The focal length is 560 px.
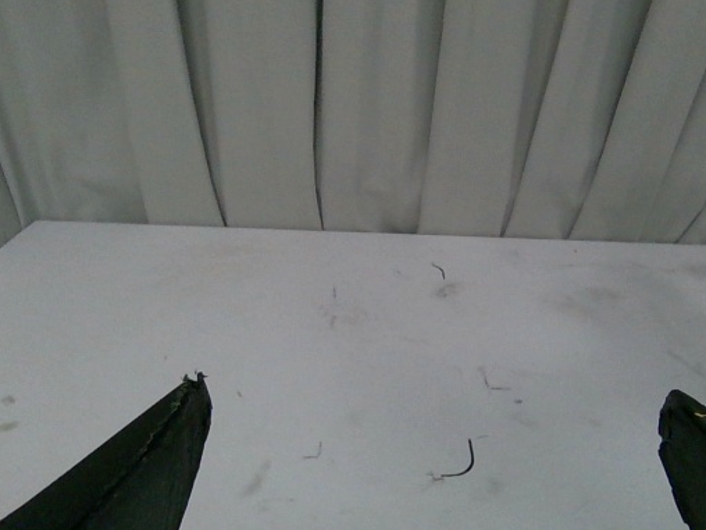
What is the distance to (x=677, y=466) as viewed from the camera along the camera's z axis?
92 mm

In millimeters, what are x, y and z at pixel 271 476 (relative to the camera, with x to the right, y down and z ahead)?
(-56, 146, 383)

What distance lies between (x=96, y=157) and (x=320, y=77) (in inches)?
11.06

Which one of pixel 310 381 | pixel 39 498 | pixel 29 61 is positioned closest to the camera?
pixel 39 498

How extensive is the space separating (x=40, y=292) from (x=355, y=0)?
1.384ft

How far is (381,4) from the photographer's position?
0.524 m

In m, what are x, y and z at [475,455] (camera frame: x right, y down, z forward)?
(0.090, 0.140, 0.401)

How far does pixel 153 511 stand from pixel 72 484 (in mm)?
14

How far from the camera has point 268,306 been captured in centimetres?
55.7

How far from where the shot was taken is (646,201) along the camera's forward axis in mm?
639

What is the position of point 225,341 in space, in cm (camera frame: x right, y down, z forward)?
(-11.5, 6.9, 50.9)

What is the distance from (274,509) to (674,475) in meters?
0.314

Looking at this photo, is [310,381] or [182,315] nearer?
[310,381]

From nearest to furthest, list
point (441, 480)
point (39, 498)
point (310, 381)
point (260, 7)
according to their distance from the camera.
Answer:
point (39, 498), point (441, 480), point (310, 381), point (260, 7)

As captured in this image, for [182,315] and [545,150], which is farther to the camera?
[545,150]

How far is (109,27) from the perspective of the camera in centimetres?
56.0

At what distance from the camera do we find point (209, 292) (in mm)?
573

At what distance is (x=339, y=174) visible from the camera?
2.092ft

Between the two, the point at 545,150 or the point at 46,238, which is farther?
the point at 46,238

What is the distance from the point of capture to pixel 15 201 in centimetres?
67.8

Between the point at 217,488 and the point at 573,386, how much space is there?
0.299 meters

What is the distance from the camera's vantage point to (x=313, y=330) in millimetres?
525

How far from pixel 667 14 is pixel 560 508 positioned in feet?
1.507
